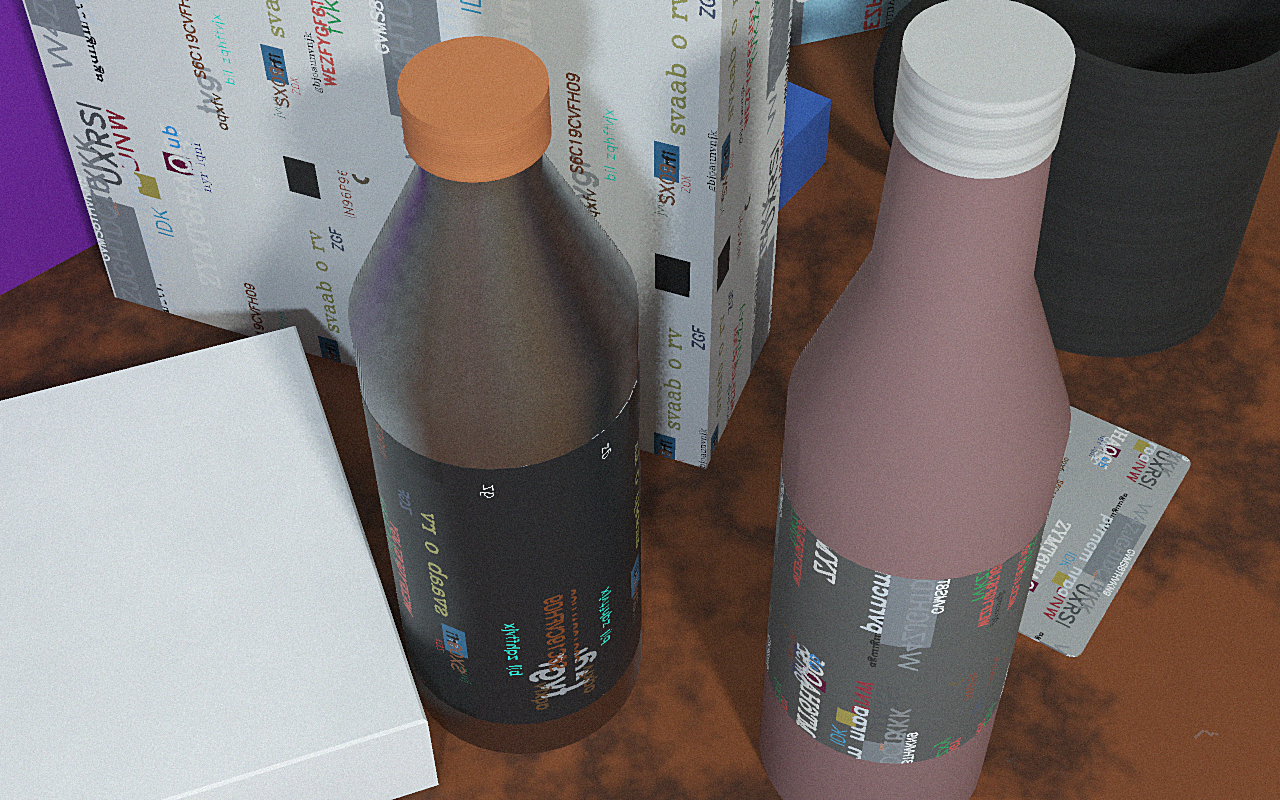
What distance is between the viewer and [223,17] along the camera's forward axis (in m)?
0.491

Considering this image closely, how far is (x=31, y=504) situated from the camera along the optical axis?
19.88 inches

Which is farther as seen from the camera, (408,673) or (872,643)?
(408,673)

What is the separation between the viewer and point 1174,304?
0.570 metres

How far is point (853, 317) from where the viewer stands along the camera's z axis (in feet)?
1.190

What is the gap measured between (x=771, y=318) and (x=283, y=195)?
0.538 ft

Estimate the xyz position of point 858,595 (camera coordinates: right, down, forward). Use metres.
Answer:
(0.047, 0.042, 0.395)

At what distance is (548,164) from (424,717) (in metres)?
0.156

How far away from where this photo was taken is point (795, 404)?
38.4 centimetres

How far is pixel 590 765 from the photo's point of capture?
487 mm

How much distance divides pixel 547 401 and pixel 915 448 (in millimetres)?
79

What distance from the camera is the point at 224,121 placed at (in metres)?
0.521

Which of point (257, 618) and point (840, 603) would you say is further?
point (257, 618)

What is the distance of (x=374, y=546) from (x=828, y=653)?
170mm

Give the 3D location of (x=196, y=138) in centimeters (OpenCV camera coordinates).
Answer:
(-12.9, -7.6, 53.1)

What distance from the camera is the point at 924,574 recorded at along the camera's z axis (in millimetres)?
384

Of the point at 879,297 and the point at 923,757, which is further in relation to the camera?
the point at 923,757
